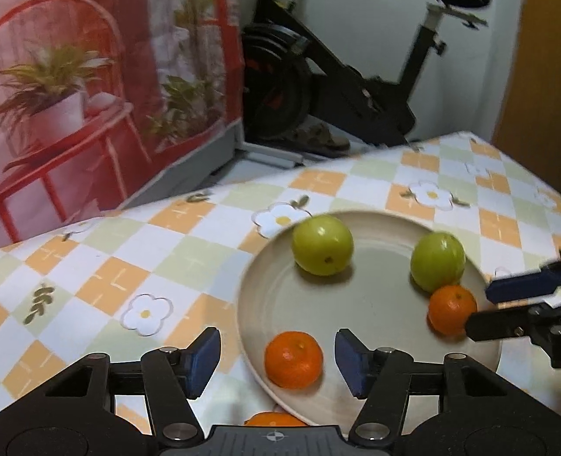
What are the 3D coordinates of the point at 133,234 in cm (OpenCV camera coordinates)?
(-15.1, 0.4, 31.4)

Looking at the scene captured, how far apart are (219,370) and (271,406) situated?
0.04 m

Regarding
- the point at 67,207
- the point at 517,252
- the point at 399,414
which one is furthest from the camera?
the point at 67,207

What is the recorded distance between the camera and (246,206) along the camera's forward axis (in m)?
0.34

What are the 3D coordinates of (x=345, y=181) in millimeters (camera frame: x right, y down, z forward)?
(76, -55, 377)

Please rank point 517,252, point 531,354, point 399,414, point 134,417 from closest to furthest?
point 399,414, point 134,417, point 531,354, point 517,252

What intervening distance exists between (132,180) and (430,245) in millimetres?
820

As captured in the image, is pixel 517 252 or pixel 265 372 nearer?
pixel 265 372

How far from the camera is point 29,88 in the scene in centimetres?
47.4

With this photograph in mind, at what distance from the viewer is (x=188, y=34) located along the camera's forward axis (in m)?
0.83

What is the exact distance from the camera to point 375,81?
932 mm

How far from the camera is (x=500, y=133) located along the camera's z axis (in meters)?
0.67

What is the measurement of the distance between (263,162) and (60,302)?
116.0 centimetres

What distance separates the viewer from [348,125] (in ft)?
3.95

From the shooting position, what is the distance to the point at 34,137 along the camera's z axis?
52.6 cm

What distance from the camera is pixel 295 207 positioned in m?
0.34

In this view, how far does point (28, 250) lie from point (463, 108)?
4.809 feet

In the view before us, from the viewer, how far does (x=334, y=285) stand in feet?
0.83

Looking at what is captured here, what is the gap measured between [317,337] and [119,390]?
160 millimetres

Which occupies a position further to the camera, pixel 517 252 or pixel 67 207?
pixel 67 207

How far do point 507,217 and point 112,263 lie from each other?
43.8 cm

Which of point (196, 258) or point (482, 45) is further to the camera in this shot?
point (482, 45)

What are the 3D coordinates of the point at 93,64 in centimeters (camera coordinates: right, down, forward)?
(-42.6, -39.0, 59.8)
